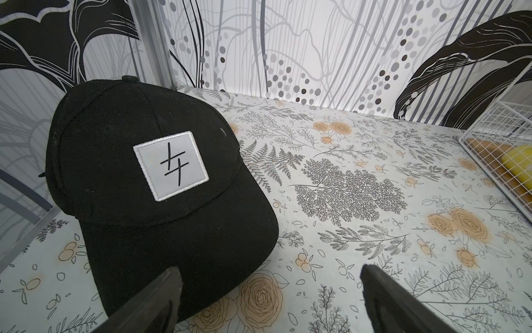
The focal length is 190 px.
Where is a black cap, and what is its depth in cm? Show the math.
Location: (148, 175)
Edges: (104, 80), (209, 304)
Span in the image = √((209 - 104)² + (304 - 80)²) = 247 px
Actual span ≈ 21.6 cm
Distance = focal length · actual span / span in the image = 190 · 21.6 / 247 = 16.6 cm
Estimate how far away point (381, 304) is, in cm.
7.7
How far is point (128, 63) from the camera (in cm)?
33.9
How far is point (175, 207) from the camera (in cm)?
17.1
